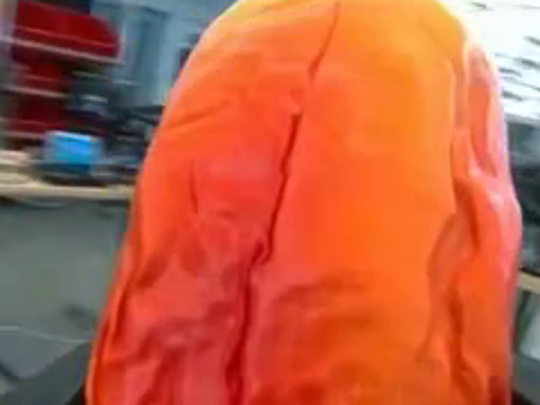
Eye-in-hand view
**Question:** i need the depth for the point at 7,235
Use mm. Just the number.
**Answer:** 4502

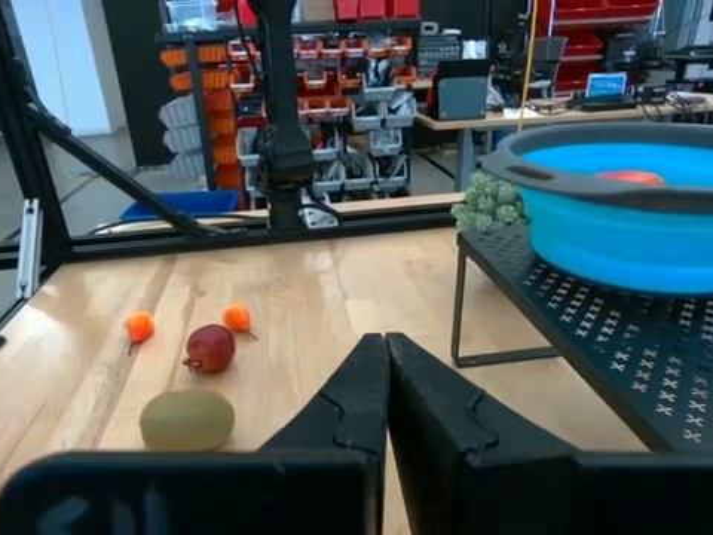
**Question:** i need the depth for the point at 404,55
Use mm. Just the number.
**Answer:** 2263

